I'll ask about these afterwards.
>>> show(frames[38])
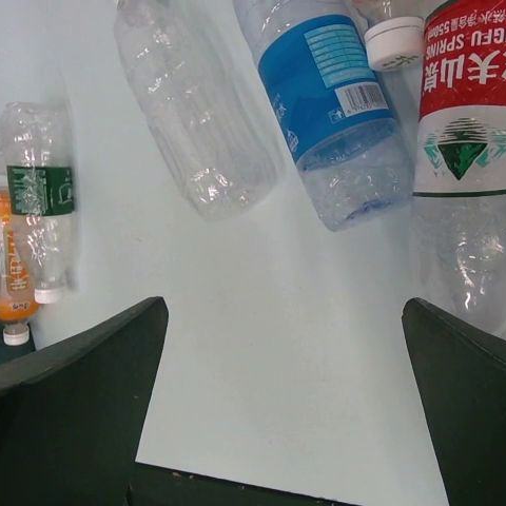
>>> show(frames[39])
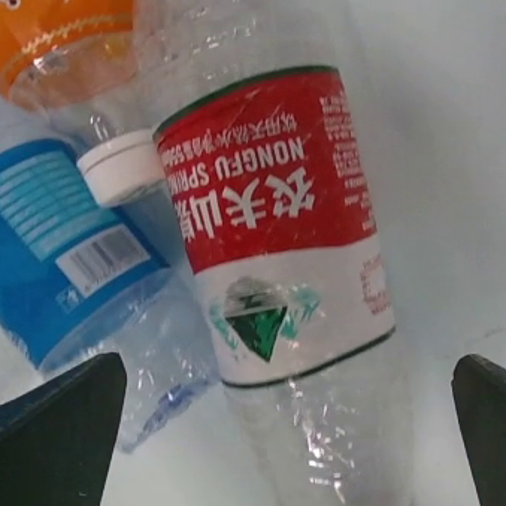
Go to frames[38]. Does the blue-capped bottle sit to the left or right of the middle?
Right
